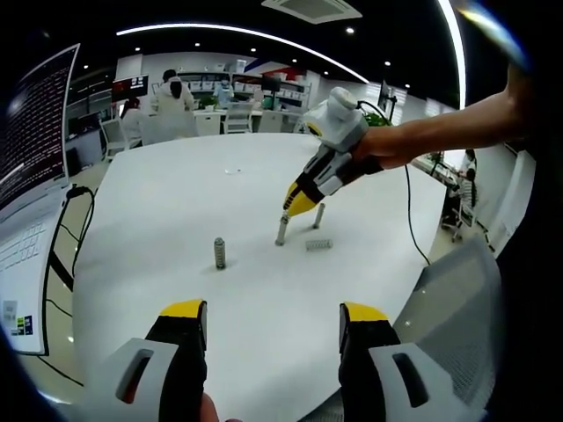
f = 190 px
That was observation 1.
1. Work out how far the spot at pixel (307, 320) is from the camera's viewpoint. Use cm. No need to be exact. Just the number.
23
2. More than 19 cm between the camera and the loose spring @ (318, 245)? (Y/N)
Y
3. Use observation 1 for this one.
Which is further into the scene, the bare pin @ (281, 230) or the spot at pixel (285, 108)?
spot at pixel (285, 108)
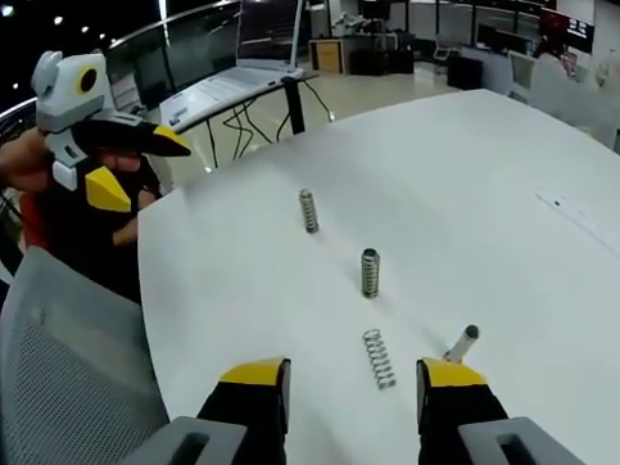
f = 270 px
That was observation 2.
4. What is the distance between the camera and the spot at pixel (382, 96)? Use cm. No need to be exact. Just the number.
322
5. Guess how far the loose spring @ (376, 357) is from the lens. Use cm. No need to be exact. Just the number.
21
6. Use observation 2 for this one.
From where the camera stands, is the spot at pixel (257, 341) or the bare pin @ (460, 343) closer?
bare pin @ (460, 343)
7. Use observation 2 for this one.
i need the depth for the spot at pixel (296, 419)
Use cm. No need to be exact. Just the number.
18
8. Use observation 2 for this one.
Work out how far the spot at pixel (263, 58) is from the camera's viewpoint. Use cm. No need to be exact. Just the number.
49
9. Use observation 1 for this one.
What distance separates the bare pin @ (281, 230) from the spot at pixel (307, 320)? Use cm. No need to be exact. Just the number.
16
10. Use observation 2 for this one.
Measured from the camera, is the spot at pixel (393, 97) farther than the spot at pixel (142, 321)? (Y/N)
Y
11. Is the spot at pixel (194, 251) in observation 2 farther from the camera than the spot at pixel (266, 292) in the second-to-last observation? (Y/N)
Y
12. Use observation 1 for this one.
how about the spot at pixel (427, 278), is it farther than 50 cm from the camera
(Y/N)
N
